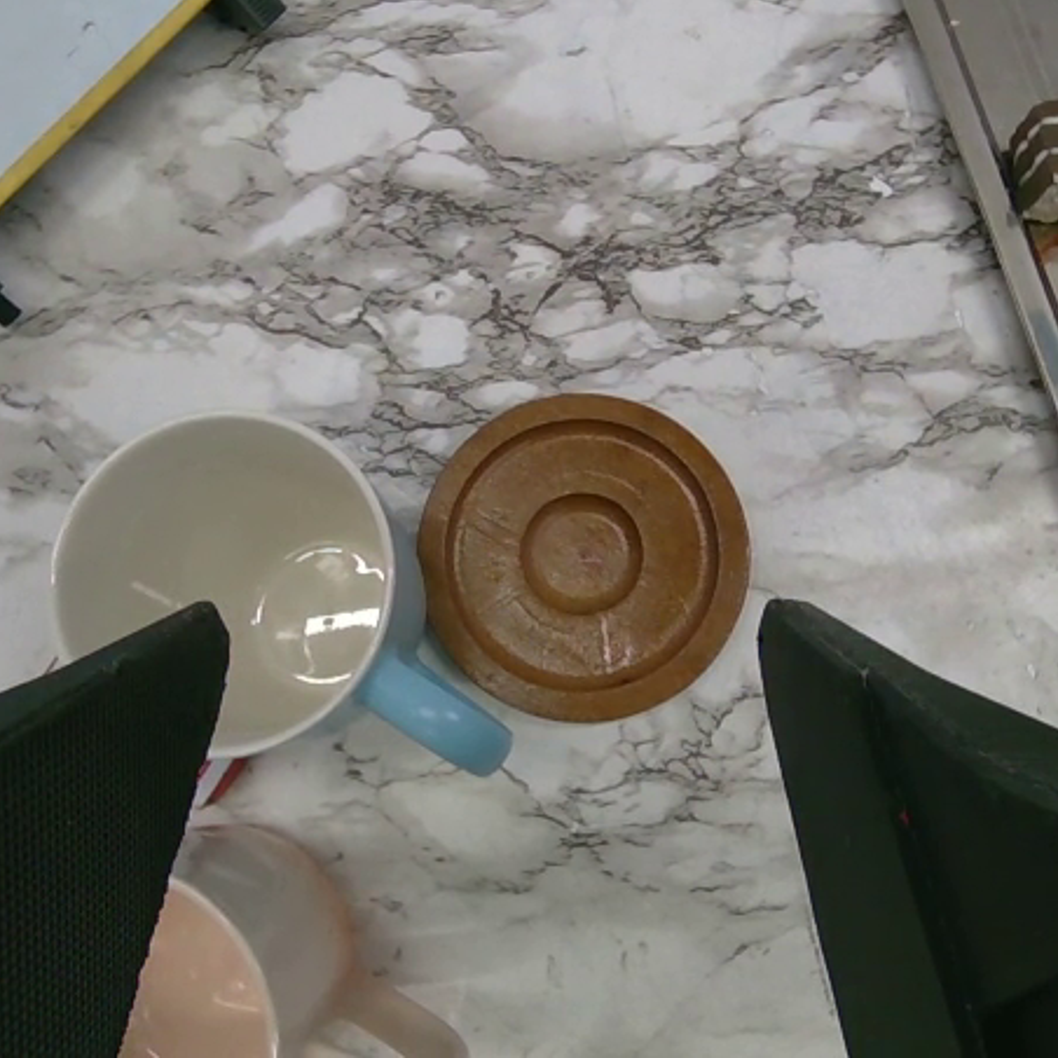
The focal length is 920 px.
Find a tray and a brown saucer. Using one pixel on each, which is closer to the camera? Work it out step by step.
Tray: at (1026, 17), depth ~ 34.6 cm
Brown saucer: at (584, 532), depth ~ 30.9 cm
Compare the depths: 30.9 < 34.6
Closer: brown saucer
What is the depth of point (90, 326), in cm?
34.0
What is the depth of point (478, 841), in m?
0.295
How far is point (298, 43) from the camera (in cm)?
36.1
